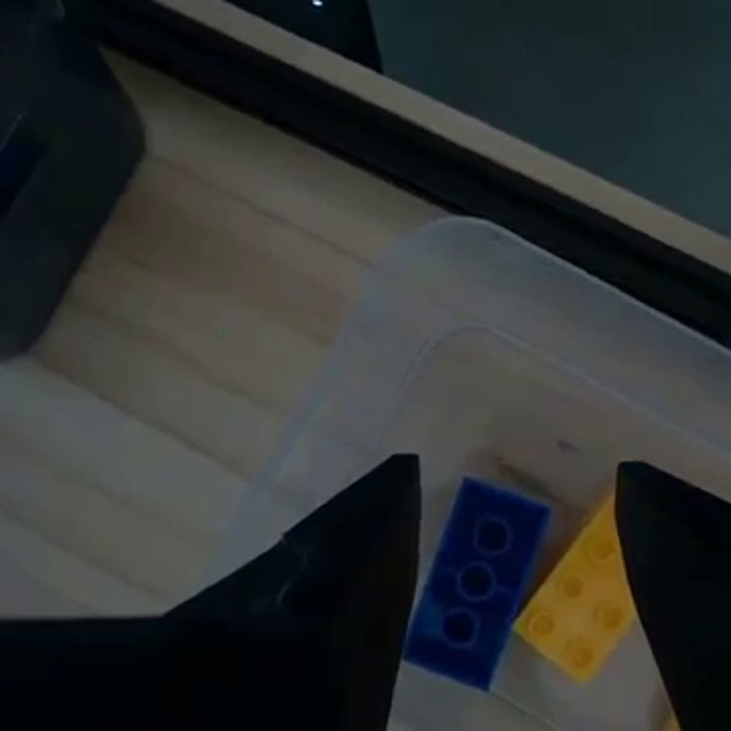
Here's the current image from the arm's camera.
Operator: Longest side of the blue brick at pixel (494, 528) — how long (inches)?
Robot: 2.5 inches
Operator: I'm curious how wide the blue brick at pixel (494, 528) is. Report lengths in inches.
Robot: 1.3 inches
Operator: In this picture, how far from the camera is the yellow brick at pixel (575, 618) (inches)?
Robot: 8.8 inches
